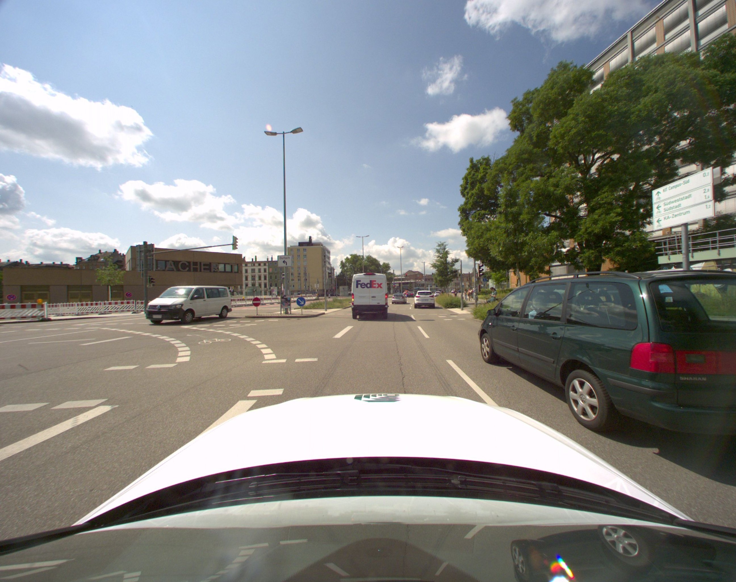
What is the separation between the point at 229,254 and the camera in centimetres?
4079

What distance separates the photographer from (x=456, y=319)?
579 inches

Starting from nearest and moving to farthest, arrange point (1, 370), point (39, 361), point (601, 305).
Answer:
point (601, 305), point (1, 370), point (39, 361)

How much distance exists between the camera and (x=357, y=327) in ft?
38.8

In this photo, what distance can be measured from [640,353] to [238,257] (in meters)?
45.7

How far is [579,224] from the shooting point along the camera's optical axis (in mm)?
20641

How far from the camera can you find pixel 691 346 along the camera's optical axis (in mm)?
2134

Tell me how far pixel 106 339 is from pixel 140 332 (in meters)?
1.73

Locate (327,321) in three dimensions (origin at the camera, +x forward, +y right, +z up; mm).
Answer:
(14247, -2358, -1652)

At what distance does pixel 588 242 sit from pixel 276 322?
72.2 ft

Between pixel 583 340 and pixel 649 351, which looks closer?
pixel 649 351

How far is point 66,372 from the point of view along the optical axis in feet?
17.5

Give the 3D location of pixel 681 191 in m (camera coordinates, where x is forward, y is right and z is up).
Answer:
(4.69, 5.25, 1.65)

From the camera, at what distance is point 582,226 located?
1994 centimetres

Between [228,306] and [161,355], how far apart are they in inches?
443

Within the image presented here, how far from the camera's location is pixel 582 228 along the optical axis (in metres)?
19.9

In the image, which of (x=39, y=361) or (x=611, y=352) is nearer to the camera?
(x=611, y=352)

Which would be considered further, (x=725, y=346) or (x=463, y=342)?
(x=463, y=342)

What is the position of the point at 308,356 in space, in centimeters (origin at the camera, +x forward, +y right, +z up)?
(663, -156, -159)

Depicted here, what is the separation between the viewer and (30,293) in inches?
1091

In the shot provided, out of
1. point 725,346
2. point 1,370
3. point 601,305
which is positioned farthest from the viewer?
point 1,370

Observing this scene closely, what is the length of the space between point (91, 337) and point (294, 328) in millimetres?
6910

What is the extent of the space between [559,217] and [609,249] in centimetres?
492
